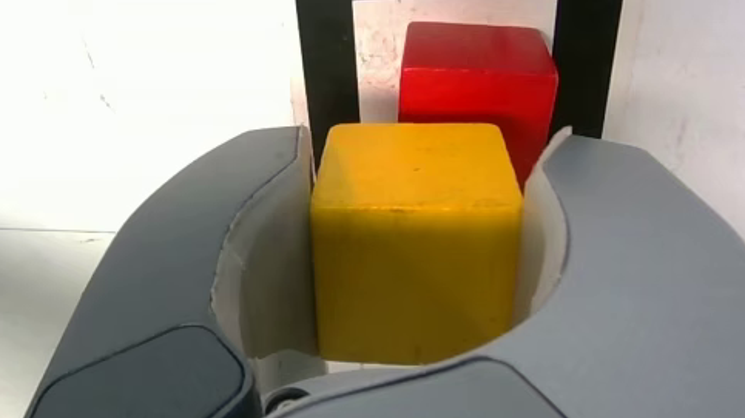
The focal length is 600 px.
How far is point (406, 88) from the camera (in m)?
0.158
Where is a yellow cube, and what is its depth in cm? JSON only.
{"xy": [404, 256], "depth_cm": 11.3}
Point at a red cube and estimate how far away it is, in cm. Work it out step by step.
Pixel: (463, 71)
Endpoints: (399, 87), (552, 111)
Size in pixels = sqrt((552 - 399)^2 + (111 - 87)^2) = 155 px
Real size ≈ 3.9 cm
Depth = focal length * real size / size in pixels = 600 * 3.9 / 155 = 15.1 cm
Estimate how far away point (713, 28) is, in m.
0.173
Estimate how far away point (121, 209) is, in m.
0.250
